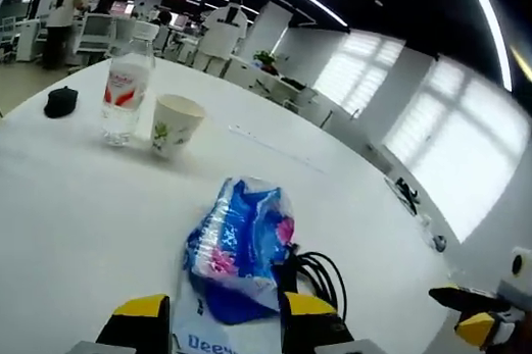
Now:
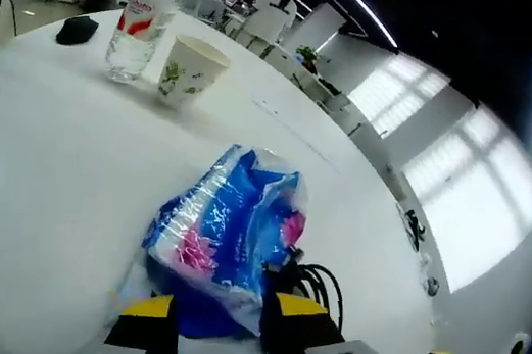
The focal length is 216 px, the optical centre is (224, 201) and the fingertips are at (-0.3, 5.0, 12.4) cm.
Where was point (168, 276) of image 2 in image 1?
[207, 284]
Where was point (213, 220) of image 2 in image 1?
[228, 239]
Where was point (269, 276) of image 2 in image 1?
[276, 269]
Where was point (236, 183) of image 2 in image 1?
[236, 207]
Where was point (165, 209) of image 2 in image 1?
[191, 240]
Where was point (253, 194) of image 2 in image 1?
[250, 212]
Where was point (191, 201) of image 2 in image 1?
[209, 229]
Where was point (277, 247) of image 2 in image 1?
[277, 246]
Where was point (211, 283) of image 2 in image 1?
[238, 278]
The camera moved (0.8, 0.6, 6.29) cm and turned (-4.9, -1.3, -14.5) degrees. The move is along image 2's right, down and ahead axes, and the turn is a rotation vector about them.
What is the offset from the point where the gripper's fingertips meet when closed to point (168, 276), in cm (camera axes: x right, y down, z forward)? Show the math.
In image 1: (207, 284)
Lens distortion: small
Without the rotation = (207, 284) rotated by (4.9, 1.3, 14.5) degrees = (195, 257)
Disparity in x = 195 − 168 = 27 px
Pixels from centre = 195 − 224 = -29 px
Depth = (focal length × move right − pixels from centre × move ahead) / disparity = (216 × 0.8 − (-29) × 6.29) / 27 = (172.8 − (-182.41)) / 27 = 355.21 / 27 = 13.2 cm
Right of the camera ≈ -3.6 cm
Down from the camera ≈ 4.9 cm
Offset = (right, down, depth) − fingertips = (-3.6, 4.9, 13.2) − (-0.3, 5.0, 12.4) = (-3.3, -0.1, 0.8) cm
Between the fingers? maybe
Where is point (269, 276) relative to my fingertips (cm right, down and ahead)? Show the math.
In image 1: (276, 269)
Lens distortion: small
Without the rotation = (276, 269) rotated by (4.9, 1.3, 14.5) degrees = (264, 261)
Disparity in y = 261 − 276 = -15 px
Pixels from centre = 261 − 201 = 60 px
Depth = (focal length × move down − pixels from centre × move ahead) / disparity = (216 × 0.6 − 60 × 6.29) / (-15) = (129.6 − 377.4) / (-15) = -247.8 / (-15) = 16.5 cm
Right of the camera ≈ 3.6 cm
Down from the camera ≈ 6.1 cm
Offset = (right, down, depth) − fingertips = (3.6, 6.1, 16.5) − (-0.3, 5.0, 12.4) = (3.9, 1.1, 4.1) cm
Between the fingers? no
